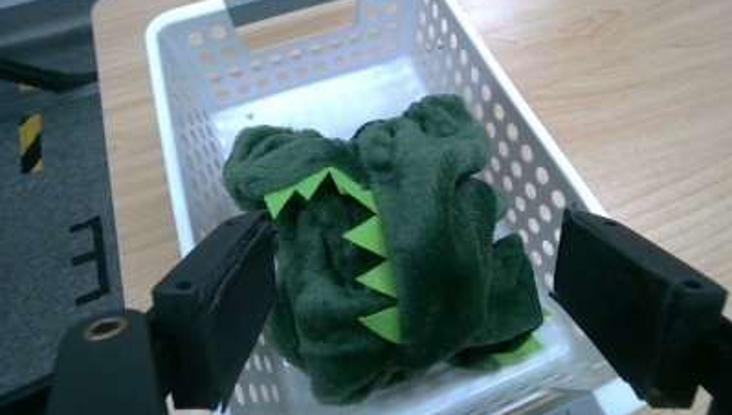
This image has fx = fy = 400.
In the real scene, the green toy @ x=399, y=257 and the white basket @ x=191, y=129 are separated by 155mm, point to point.
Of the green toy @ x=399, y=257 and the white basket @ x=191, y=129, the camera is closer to the green toy.
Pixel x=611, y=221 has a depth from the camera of 88mm.
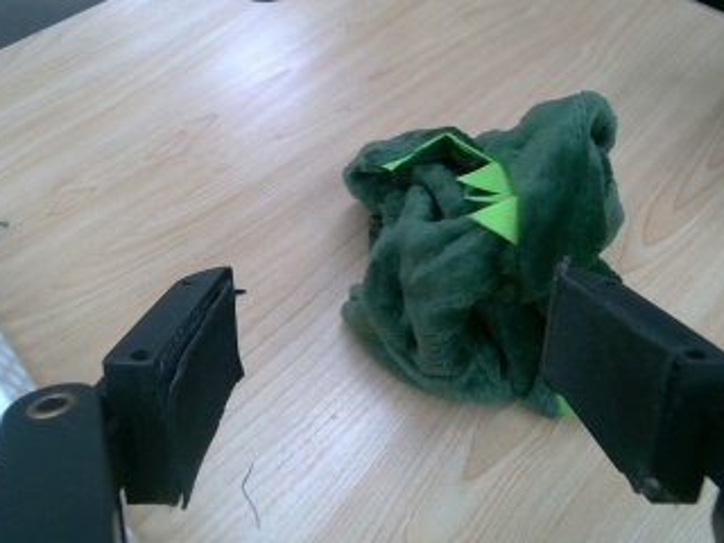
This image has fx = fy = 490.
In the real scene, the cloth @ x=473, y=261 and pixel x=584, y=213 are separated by 44mm, point to point.
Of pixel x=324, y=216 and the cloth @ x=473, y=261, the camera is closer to the cloth @ x=473, y=261.
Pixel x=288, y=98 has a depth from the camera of 360mm.
